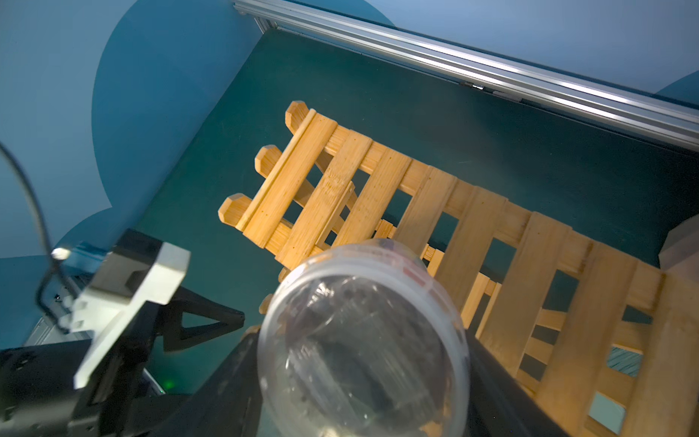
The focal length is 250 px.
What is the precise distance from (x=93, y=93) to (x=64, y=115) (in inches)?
2.27

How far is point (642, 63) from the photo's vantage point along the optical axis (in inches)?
12.32

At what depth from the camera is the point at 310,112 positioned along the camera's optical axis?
182mm

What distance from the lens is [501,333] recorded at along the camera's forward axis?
0.14 m

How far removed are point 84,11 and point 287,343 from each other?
0.63 m

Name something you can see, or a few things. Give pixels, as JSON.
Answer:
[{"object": "seed container", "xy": [359, 306]}]

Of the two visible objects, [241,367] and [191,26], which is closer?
[241,367]

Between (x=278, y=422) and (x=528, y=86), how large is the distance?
489 millimetres

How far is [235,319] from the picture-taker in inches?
10.33

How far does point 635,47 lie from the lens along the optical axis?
0.30m

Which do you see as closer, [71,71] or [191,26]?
[71,71]

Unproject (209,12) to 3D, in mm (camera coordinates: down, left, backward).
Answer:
(-422, 309, -530)

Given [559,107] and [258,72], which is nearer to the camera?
[559,107]

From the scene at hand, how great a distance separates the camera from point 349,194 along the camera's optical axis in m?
0.17

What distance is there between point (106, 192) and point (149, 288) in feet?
1.79

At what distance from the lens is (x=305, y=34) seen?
57.3cm

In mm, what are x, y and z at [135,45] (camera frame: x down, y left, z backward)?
(-306, 409, -462)

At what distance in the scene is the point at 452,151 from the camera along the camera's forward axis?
44.7 cm
